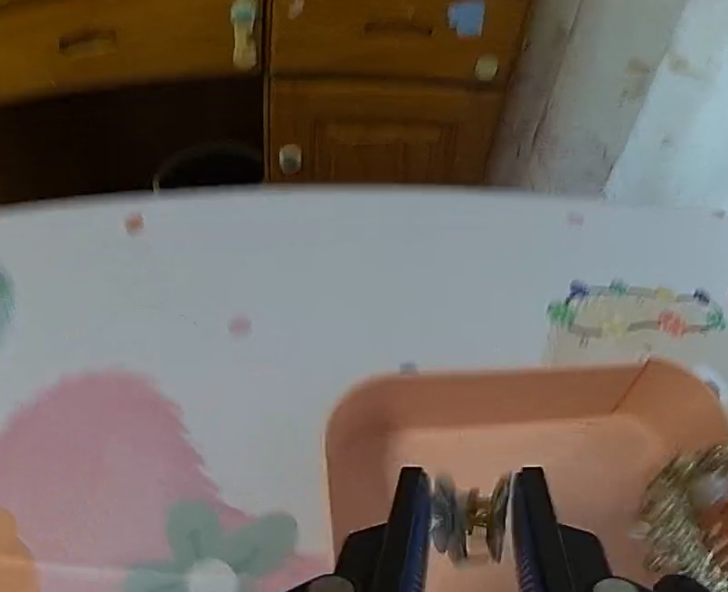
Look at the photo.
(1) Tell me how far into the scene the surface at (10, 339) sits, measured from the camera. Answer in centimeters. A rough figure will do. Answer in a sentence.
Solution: The surface at (10, 339) is at a depth of 27 cm.
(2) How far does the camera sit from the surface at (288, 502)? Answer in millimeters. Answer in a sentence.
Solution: Looking through the camera, the surface at (288, 502) is about 222 mm away.
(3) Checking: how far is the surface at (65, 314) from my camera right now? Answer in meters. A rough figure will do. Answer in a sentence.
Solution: The distance from the camera to the surface at (65, 314) is 0.28 m.
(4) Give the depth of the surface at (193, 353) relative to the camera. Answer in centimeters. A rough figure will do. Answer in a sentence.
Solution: The distance between the lens and the surface at (193, 353) is 27 cm.
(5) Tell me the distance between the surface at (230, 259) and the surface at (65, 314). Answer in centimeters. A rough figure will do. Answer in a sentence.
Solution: distance from the surface at (230, 259) to the surface at (65, 314) is roughly 10 cm
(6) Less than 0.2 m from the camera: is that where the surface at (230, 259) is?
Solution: No
